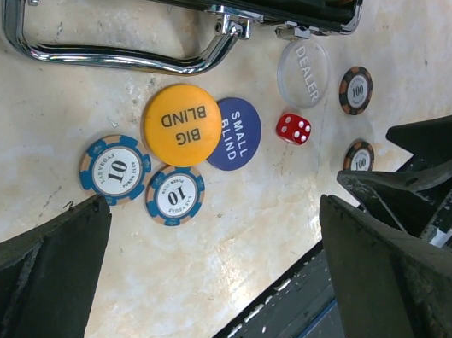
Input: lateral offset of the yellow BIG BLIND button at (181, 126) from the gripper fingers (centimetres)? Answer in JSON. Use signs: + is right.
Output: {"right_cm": -1.9}
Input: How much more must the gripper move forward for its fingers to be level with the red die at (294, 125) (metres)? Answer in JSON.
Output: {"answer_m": 0.099}
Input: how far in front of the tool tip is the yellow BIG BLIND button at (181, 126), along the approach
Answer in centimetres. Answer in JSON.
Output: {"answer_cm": 7.0}
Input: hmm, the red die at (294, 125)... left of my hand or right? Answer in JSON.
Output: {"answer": "right"}
